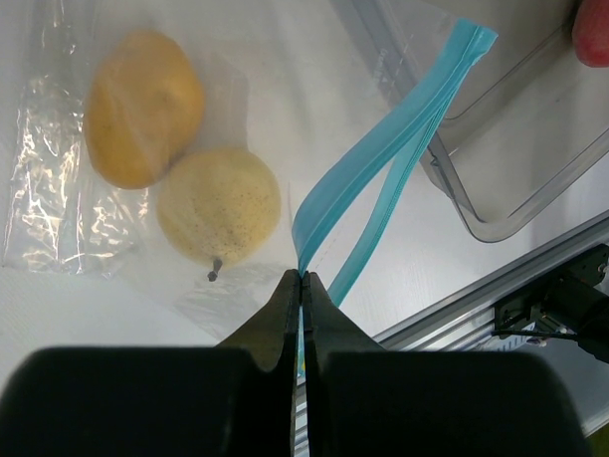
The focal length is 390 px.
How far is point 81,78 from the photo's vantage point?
9.66 inches

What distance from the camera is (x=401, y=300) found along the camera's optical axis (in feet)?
1.451

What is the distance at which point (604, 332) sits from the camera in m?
0.440

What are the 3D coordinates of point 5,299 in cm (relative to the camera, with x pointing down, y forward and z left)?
(5.2, 28.4, 21.9)

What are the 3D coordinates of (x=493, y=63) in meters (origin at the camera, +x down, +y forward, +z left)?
(-0.153, 0.353, -0.174)

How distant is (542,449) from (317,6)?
0.306 metres

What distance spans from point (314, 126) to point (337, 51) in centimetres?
5.9

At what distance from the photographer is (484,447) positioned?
2.8 cm

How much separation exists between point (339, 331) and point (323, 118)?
25.5 cm

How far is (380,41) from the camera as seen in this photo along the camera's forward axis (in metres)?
0.306

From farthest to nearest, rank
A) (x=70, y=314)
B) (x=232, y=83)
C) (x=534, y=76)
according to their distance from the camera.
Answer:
(x=534, y=76)
(x=70, y=314)
(x=232, y=83)

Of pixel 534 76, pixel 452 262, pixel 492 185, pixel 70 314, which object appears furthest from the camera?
pixel 452 262

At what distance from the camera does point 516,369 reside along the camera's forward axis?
3.2cm

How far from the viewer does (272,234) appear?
34.4 cm

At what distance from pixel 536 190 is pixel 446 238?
11.8 centimetres

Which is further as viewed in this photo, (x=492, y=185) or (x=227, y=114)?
(x=492, y=185)

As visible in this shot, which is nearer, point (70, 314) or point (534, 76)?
point (70, 314)

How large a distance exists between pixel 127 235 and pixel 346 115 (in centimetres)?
19.9

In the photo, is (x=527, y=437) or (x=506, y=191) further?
(x=506, y=191)

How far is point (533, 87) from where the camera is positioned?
0.382 metres

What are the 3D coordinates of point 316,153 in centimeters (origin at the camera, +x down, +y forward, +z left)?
(-6.3, 32.7, -1.0)

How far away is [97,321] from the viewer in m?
0.317

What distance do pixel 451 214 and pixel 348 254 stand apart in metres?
0.121
